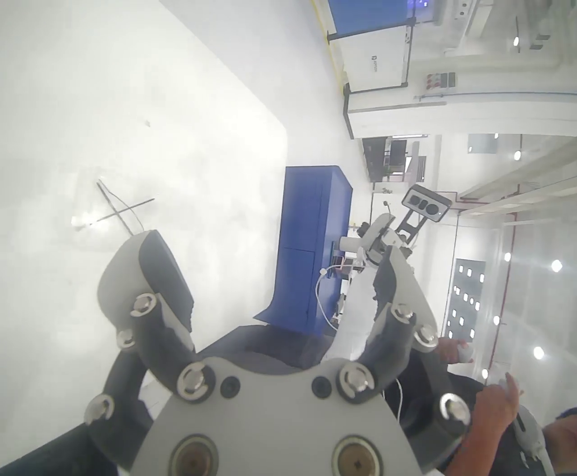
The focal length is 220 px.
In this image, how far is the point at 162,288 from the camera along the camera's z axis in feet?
0.276

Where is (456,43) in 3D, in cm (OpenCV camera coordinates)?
(309.1, -341.3, 338.1)

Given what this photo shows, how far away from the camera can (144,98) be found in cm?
29.5

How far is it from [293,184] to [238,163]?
324mm

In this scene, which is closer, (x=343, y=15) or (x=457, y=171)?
(x=343, y=15)

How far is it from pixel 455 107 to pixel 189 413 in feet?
16.038

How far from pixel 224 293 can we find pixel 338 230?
24.25 inches

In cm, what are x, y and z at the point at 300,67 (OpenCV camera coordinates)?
(22.4, -186.9, 230.6)

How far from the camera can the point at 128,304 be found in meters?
0.073

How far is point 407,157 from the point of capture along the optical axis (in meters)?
5.891

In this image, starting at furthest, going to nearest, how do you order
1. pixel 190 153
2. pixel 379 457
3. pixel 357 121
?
1. pixel 357 121
2. pixel 190 153
3. pixel 379 457

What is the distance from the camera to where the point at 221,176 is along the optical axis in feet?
1.504

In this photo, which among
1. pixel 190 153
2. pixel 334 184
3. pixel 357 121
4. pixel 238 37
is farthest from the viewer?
pixel 357 121

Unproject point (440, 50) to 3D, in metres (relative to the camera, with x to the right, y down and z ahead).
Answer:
(2.843, -3.331, 3.512)

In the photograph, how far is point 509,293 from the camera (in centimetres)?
515.0

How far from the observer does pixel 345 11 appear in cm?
252.5

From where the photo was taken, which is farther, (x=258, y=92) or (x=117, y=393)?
(x=258, y=92)

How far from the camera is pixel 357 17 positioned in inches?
101.80

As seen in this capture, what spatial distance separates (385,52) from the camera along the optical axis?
3.064 metres

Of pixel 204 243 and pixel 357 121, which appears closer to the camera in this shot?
pixel 204 243

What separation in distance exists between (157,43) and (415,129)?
501.4 centimetres

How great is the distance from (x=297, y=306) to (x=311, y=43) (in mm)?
3095

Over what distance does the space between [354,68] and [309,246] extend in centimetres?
408.0
